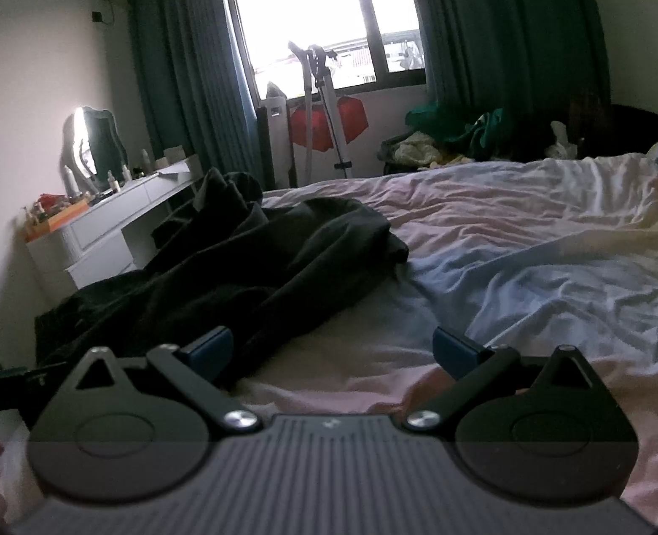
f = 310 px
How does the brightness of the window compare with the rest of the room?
The window is overexposed and very bright, while the room is rather dim.
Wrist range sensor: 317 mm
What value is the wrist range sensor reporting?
317 mm
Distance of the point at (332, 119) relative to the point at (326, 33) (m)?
0.968 m
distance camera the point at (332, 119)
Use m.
1.142 m
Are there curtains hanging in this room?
Yes, there are
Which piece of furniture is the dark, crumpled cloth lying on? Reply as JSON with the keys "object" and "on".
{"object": "dark crumpled cloth", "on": "bed"}
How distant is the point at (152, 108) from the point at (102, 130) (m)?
0.475 m
